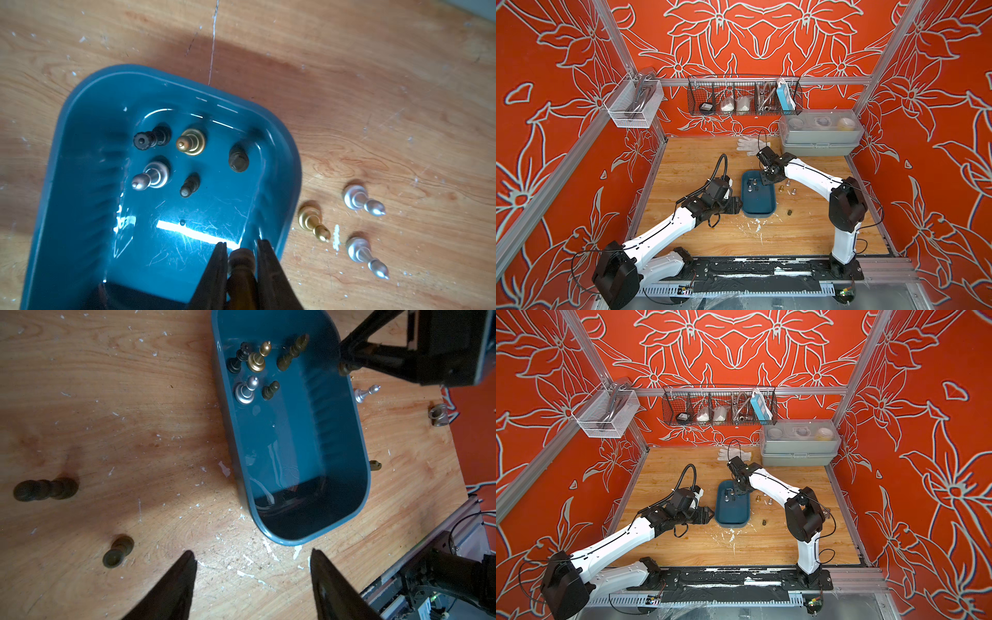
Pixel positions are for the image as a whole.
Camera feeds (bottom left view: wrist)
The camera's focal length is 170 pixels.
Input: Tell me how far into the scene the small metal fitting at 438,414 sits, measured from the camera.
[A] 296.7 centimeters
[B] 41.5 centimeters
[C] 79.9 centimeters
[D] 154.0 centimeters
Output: [B]
